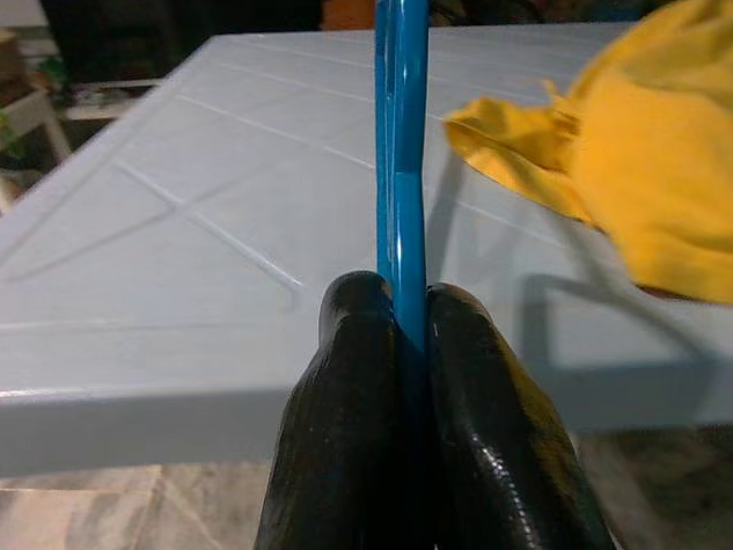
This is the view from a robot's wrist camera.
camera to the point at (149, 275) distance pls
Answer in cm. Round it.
21 cm
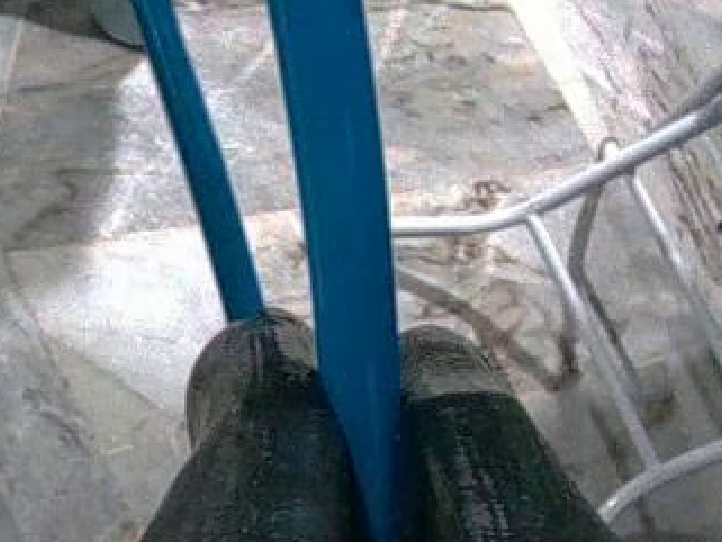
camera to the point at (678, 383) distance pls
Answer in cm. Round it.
133 cm
